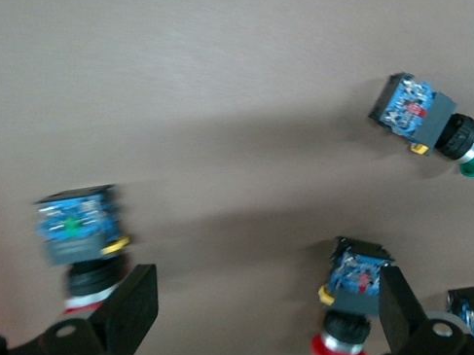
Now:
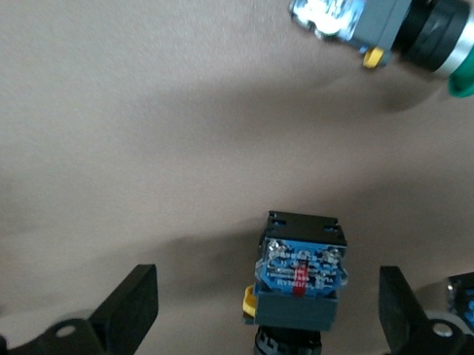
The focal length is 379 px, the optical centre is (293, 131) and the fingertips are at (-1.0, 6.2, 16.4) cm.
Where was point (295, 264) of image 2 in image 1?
[361, 271]
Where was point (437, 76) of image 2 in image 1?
[455, 162]
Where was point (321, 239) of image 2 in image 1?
[380, 256]
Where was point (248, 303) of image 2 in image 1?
[324, 295]
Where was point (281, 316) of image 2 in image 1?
[349, 305]
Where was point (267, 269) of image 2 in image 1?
[343, 274]
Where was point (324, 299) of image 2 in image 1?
[376, 296]
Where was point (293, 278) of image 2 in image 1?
[359, 280]
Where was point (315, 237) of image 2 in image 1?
[375, 255]
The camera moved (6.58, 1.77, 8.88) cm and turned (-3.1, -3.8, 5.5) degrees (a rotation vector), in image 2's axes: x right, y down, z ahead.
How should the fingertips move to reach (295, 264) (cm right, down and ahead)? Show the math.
In image 1: (361, 271)
Lens distortion: small
Without the rotation = (361, 271) rotated by (3.1, 3.8, -5.5) degrees = (398, 242)
Shift in x = 398 − 295 = 103 px
Pixels from centre = 398 − 293 = 105 px
Depth = (focal length × move right − pixels from centre × move ahead) / shift = (379 × 6.58 − 105 × 8.88) / 103 = (2493.82 − 932.4) / 103 = 1561.42 / 103 = 15.2 cm
Right of the camera = (x − centre x) × depth / focal length = (295 − 293) × 15.2 / 379 = 0.1 cm
Down from the camera = (y − centre y) × depth / focal length = (264 − 131) × 15.2 / 379 = 5.3 cm
From the fingertips = (right, down, depth) − fingertips = (0.1, 5.3, 15.2) − (-1.0, 6.2, 16.4) = (1.1, -0.9, -1.2) cm
Is that point where the fingertips would close? maybe
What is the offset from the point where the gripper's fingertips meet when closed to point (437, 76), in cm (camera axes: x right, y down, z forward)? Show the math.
In image 1: (455, 162)
Lens distortion: small
Without the rotation = (455, 162) rotated by (3.1, 3.8, -5.5) degrees = (487, 125)
Shift in x = 487 − 437 = 50 px
Pixels from centre = 487 − 293 = 194 px
Depth = (focal length × move right − pixels from centre × move ahead) / shift = (379 × 6.58 − 194 × 8.88) / 50 = (2493.82 − 1722.72) / 50 = 771.1 / 50 = 15.4 cm
Right of the camera = (x − centre x) × depth / focal length = (437 − 293) × 15.4 / 379 = 5.9 cm
Down from the camera = (y − centre y) × depth / focal length = (76 − 131) × 15.4 / 379 = -2.2 cm
From the fingertips = (right, down, depth) − fingertips = (5.9, -2.2, 15.4) − (-1.0, 6.2, 16.4) = (6.9, -8.4, -1.0) cm
Is that point where the fingertips would close? no
